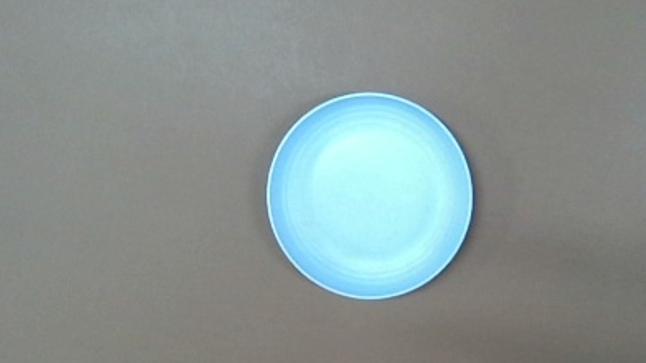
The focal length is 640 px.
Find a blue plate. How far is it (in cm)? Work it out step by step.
Position in the image: (370, 195)
Edge pixels: (267, 197), (473, 197)
Apparent size = 473 - 267 = 206 px
Physical size ~ 20.3 cm
Depth = focal length * physical size / apparent size = 640 * 20.3 / 206 = 63.1 cm
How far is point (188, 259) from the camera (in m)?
0.67
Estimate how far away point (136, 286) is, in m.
0.68
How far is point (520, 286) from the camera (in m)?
0.65
